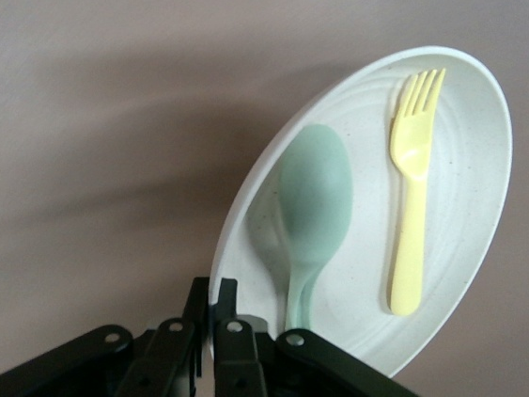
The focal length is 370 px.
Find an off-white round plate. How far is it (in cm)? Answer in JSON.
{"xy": [471, 159], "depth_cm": 21.7}
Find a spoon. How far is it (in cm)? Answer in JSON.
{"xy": [314, 182], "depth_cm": 17.9}
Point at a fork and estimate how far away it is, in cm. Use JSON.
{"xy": [414, 119], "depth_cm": 19.4}
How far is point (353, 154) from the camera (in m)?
0.196
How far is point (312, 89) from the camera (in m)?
0.272
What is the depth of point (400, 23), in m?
0.281
